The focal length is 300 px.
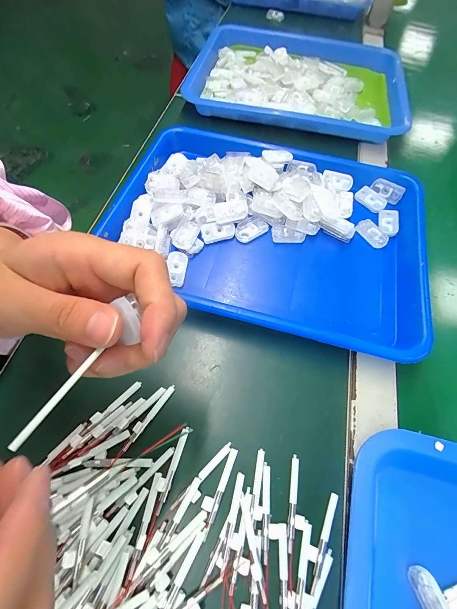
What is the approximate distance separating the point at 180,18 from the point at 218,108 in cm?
85.6

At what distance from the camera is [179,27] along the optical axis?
0.988 metres

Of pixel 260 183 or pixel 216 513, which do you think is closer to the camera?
pixel 216 513

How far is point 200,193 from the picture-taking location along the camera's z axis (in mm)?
339

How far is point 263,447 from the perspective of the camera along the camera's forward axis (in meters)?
0.239

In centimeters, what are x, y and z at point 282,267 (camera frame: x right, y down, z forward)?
(5.8, -4.0, 31.5)

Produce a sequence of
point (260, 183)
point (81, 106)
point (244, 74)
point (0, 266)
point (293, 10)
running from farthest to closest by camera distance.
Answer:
point (81, 106) > point (293, 10) > point (244, 74) > point (260, 183) > point (0, 266)

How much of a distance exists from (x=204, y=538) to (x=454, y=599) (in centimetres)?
16.0

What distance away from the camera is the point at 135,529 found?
21.5 centimetres

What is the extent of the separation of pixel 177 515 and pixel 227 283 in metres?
0.195

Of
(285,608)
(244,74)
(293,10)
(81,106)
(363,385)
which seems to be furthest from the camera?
(81,106)

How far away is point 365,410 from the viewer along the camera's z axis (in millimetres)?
255

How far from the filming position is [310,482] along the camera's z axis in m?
0.229

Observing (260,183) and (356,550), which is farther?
(260,183)

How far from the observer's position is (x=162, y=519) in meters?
0.216

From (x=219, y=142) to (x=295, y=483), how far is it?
0.382m

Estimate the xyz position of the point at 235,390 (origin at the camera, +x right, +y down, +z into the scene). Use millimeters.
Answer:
(6, 74, 261)

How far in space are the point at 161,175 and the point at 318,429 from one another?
31.4 centimetres

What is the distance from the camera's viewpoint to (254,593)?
19.8 centimetres

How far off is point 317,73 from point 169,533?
23.71 inches

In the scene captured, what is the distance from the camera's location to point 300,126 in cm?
42.5

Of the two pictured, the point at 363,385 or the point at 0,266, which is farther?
the point at 363,385

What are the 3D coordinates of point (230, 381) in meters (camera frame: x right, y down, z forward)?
(0.002, 0.068, 0.264)
